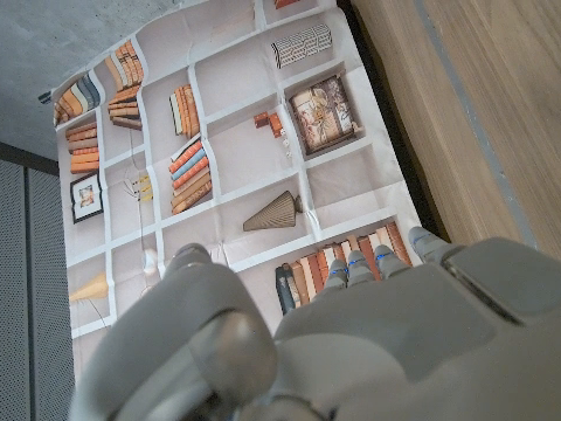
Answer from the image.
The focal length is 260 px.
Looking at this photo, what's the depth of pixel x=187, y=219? Depth: 24.5 in.
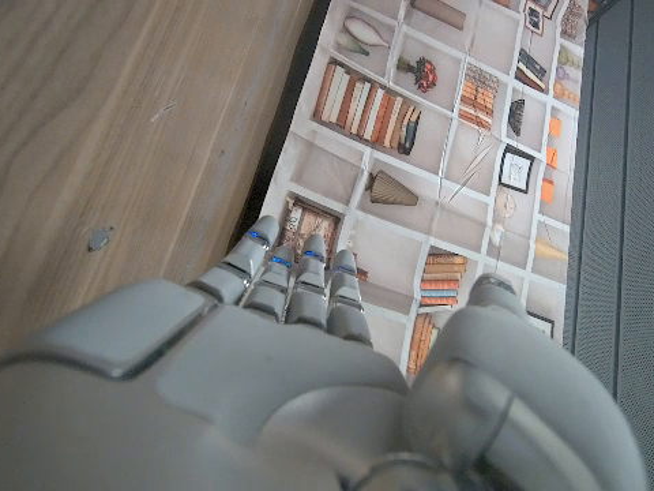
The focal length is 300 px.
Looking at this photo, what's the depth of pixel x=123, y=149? Depth: 9.2 in.
